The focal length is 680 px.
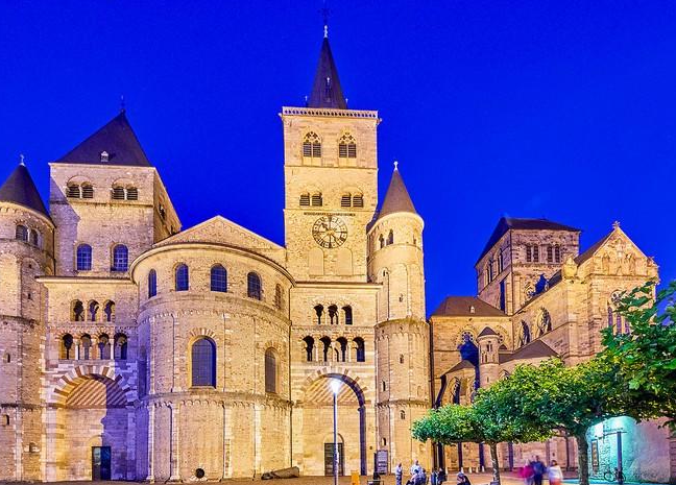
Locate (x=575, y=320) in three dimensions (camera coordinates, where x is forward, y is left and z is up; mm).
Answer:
(55099, -19268, -6358)

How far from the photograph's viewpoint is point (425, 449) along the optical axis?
51.8 meters

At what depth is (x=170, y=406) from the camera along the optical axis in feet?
141

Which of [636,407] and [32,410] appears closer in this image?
[636,407]

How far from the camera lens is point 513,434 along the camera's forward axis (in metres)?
30.0

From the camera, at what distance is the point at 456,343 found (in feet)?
216

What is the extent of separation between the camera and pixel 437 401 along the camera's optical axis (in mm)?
63111

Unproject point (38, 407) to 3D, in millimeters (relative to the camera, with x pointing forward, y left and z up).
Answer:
(48237, 21559, -11847)

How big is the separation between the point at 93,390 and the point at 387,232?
2593 cm

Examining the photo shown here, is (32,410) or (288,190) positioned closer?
(32,410)

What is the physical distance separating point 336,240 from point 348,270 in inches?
117

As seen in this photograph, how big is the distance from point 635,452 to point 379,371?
2123cm

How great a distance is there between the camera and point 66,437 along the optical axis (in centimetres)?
4921

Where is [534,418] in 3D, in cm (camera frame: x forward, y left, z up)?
(2337, -679, -609)

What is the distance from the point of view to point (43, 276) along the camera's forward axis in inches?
1958

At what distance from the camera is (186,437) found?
42.7 meters

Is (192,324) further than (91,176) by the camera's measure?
No

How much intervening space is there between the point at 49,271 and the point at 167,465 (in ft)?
63.7

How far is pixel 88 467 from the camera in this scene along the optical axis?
1934 inches

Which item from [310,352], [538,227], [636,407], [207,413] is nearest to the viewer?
[636,407]

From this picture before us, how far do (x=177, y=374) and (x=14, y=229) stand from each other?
17281 mm

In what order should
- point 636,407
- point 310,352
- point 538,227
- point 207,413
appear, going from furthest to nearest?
point 538,227 > point 310,352 > point 207,413 > point 636,407

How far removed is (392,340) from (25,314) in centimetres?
2714
